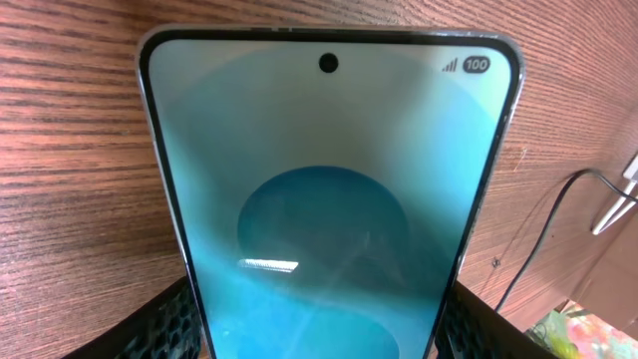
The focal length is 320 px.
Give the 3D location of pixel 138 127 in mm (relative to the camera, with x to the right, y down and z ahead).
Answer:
(-44, -13, 77)

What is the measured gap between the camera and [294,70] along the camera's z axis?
0.056 metres

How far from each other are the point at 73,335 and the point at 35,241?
0.117ft

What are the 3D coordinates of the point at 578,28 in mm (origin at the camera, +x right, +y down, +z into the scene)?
(138, -81, 170)

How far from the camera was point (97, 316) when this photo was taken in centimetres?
9.6

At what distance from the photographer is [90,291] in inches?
3.56

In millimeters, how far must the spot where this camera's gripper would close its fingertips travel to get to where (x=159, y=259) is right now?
49

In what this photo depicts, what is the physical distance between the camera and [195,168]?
0.065 metres

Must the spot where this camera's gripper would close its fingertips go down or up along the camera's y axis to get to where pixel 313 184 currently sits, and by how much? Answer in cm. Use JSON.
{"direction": "up", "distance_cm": 3.3}

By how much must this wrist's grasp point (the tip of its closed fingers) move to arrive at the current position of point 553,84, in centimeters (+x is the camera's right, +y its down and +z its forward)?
(13.8, -9.0, 9.2)

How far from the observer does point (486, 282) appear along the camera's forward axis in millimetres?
309

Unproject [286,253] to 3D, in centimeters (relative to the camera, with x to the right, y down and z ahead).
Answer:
(-0.8, 1.7, 7.6)

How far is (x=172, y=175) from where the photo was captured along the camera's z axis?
0.218 ft

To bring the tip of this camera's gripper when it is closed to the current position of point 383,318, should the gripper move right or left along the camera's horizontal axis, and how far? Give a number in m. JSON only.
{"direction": "right", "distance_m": 0.018}

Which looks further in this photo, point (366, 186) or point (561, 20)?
point (561, 20)

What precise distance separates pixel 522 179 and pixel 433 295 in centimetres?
19.4

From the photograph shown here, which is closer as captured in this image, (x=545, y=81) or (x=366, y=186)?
(x=366, y=186)

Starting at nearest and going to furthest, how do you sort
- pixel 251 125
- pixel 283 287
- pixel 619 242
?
1. pixel 251 125
2. pixel 283 287
3. pixel 619 242

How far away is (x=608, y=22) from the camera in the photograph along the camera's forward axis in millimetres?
187

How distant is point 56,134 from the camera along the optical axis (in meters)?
0.069

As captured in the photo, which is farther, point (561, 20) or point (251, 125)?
point (561, 20)

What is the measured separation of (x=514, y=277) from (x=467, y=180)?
371 millimetres

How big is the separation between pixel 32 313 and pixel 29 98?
0.058 m

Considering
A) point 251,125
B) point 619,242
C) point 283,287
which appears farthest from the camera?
point 619,242

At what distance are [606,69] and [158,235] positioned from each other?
0.952ft

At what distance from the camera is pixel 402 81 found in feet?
0.185
